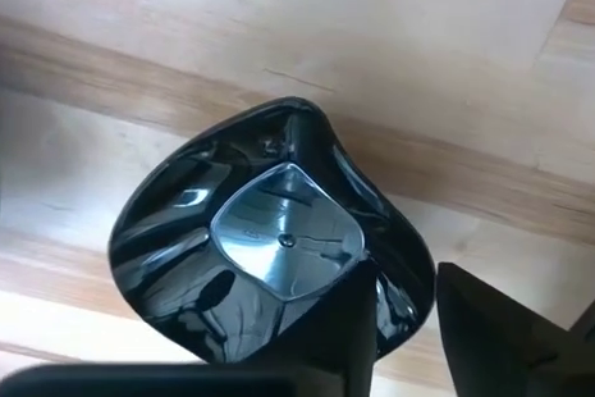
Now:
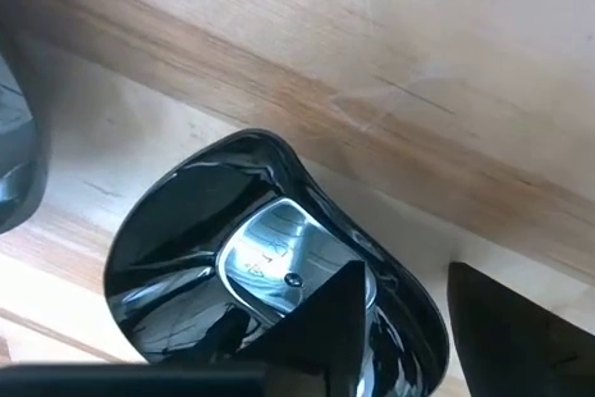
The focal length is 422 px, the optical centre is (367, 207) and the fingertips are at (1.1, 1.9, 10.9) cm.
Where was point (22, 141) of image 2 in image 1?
out of view
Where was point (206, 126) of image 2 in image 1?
[136, 134]
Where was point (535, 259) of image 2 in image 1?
[434, 204]
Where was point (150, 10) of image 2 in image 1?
[66, 41]
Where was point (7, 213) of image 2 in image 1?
out of view
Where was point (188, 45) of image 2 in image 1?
[105, 66]
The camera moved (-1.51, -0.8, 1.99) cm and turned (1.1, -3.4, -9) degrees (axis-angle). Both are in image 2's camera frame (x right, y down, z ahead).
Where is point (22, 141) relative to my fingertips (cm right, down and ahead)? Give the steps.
In image 1: out of view, so can't triangulate
Depth by eye ≈ 9.5 cm
Right of the camera = (x − centre x) × depth / focal length = (22 − 367) × 9.5 / 422 = -7.8 cm
Down from the camera = (y − centre y) × depth / focal length = (141 − 207) × 9.5 / 422 = -1.5 cm
Offset = (right, down, depth) − fingertips = (-7.8, -1.5, 9.5) − (1.1, 1.9, 10.9) = (-8.9, -3.4, -1.4) cm
Between the fingers? no
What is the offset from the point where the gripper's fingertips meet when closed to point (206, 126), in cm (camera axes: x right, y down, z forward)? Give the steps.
In image 1: (136, 134)
Lens distortion: small
With the camera's turn undone = (136, 134) rotated by (-1.1, 3.4, 9) degrees = (181, 112)
Parallax in x = 181 − 206 = -25 px
Pixels from centre = 181 − 367 = -186 px
Depth = (focal length × move right − pixels from centre × move ahead) / parallax = (422 × (-1.51) − (-186) × 1.99) / (-25) = (-637.22 − (-370.14)) / (-25) = -267.08 / (-25) = 10.7 cm
Right of the camera = (x − centre x) × depth / focal length = (206 − 367) × 10.7 / 422 = -4.1 cm
Down from the camera = (y − centre y) × depth / focal length = (126 − 207) × 10.7 / 422 = -2.1 cm
Offset = (right, down, depth) − fingertips = (-4.1, -2.1, 10.7) − (1.1, 1.9, 10.9) = (-5.2, -4.0, -0.2) cm
Between the fingers? no
